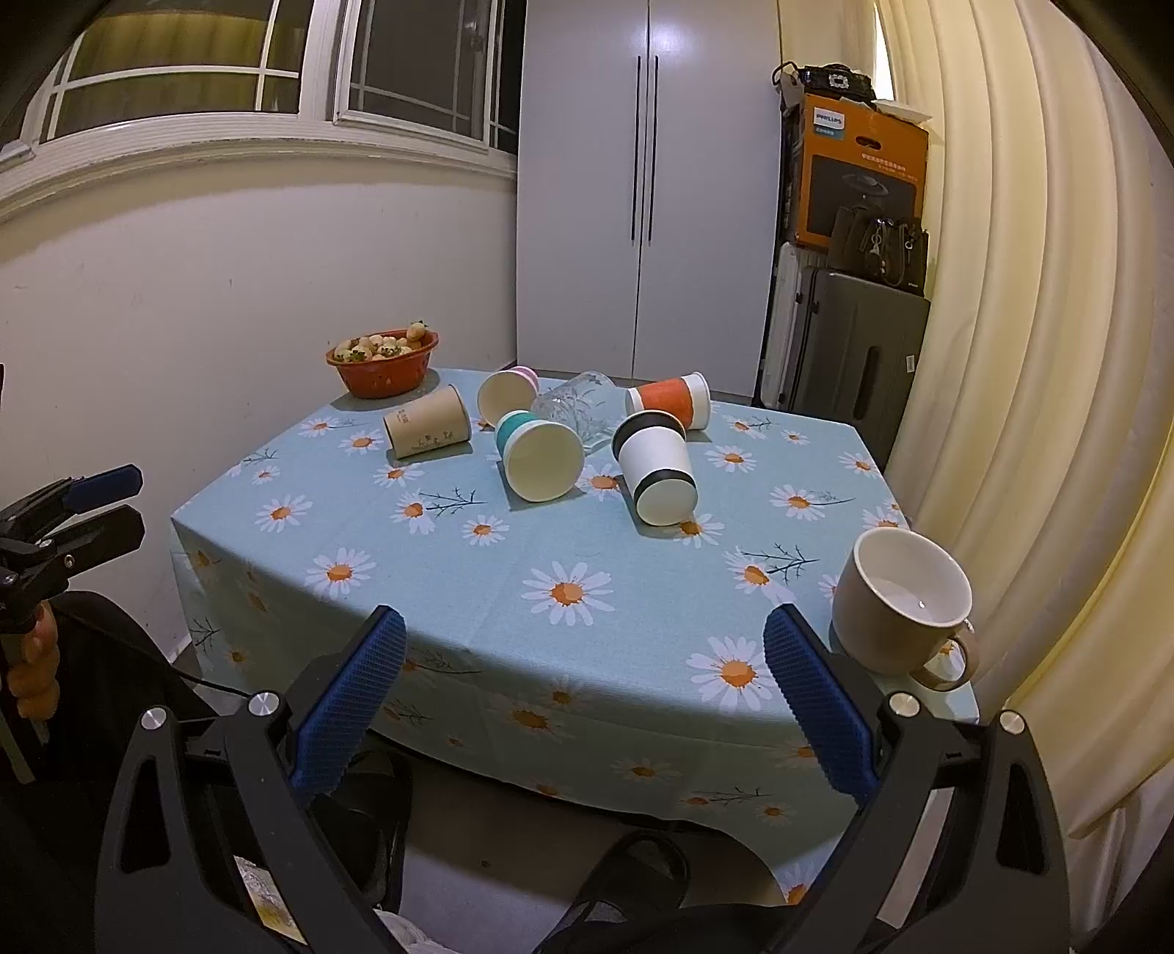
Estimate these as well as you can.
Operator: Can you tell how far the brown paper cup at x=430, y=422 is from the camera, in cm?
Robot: 46.4 cm from the camera.
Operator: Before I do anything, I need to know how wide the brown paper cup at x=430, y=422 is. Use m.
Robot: I'd put it at 0.058 m.
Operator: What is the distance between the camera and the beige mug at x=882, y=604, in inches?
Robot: Close to 8.6 in.
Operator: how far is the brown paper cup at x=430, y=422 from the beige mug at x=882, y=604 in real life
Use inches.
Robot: Estimated: 17.5 in.
